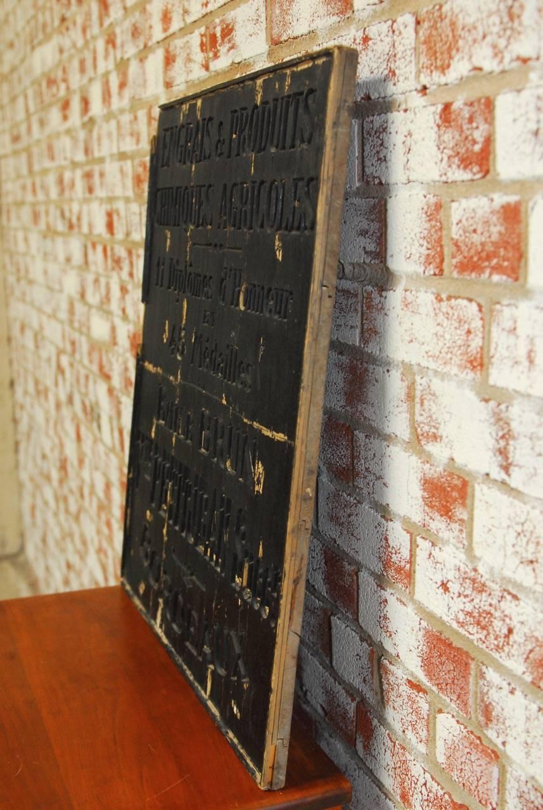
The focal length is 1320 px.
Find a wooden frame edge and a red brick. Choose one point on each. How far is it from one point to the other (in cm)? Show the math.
Wooden frame edge: at (311, 410), depth ≈ 131.1 cm
Red brick: at (414, 642), depth ≈ 134.3 cm
Offset across the image ≈ 26.0 cm
Depth offset = 134.3 - 131.1 = 3.2 cm
Distance = sqrt(offset across the image^2 + depth offset^2) = sqrt(26.0^2 + 3.2^2) = 26.2 cm
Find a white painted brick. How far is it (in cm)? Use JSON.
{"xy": [424, 330], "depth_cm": 127.6}
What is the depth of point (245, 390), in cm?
142.2
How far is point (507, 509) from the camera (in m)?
1.191
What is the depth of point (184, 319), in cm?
160.7
